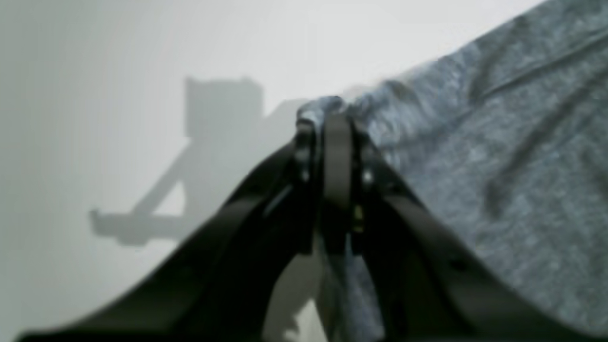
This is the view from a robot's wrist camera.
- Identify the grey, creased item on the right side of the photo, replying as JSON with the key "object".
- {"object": "cloth"}
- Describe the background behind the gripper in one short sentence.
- The background is a plain, pale surface with a shadow cast on it.
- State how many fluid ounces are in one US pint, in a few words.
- 16 US fluid ounces
- I'd like the distance from the camera to the spot at pixel x=126, y=181.
- 19.0 cm
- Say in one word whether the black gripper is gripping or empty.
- Gripping
- From where this photo was taken, how far away is the T-shirt near x=537, y=155?
- 14.9 cm
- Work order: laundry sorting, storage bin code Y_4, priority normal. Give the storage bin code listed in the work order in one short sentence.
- The storage bin code is Y_4.
